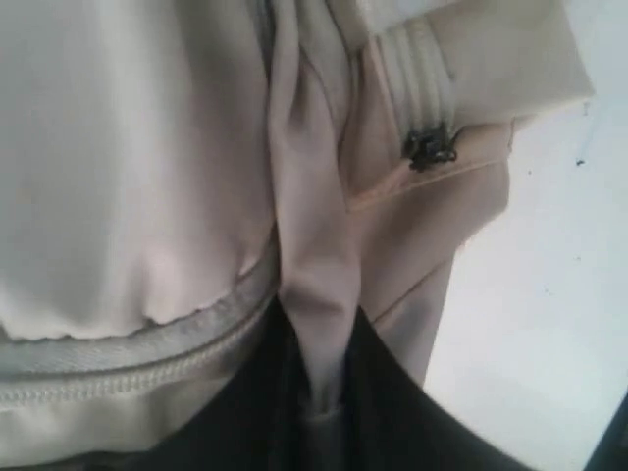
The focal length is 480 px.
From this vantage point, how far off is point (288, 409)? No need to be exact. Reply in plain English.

8 cm.

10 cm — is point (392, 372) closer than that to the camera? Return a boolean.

true

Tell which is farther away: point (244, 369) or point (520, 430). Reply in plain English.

The farther one is point (520, 430).

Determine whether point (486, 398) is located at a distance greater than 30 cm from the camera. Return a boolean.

false

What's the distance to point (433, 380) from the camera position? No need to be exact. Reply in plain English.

Close to 26 cm.

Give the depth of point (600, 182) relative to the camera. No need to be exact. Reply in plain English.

About 23 cm.

